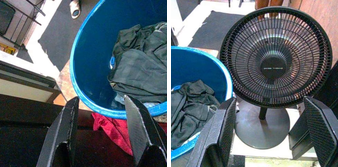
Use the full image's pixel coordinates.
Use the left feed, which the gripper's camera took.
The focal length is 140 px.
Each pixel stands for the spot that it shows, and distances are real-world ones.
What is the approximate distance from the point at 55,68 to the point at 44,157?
1.273m

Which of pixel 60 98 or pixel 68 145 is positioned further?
pixel 60 98

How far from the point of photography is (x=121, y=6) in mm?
361

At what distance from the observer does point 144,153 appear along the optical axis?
2.72 inches

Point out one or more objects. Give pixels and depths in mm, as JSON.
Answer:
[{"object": "red cloth", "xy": [117, 128], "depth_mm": 428}]

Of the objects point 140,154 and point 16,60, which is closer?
point 140,154

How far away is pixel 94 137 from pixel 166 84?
240mm

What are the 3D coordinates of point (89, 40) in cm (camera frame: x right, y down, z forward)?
(1.8, -11.7, 38.8)

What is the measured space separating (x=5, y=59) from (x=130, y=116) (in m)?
1.140

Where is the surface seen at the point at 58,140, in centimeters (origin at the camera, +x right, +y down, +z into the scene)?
(-1.2, 2.7, 6.8)

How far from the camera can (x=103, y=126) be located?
453 millimetres

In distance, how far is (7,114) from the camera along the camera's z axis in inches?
12.20

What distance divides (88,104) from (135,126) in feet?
0.654

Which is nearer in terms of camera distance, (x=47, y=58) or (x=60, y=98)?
(x=60, y=98)

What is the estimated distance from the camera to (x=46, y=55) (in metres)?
1.467

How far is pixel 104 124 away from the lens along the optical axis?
451 millimetres

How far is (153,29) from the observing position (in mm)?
377

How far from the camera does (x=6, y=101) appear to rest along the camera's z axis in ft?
1.130
